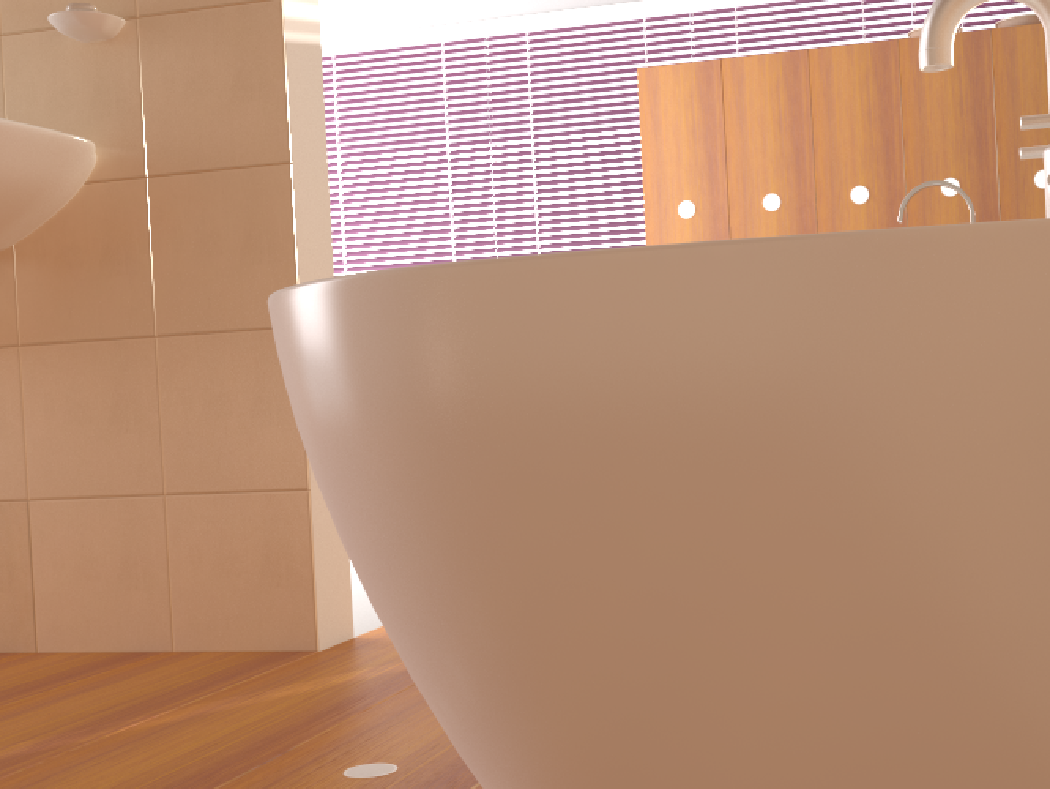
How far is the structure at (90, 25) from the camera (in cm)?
232.0
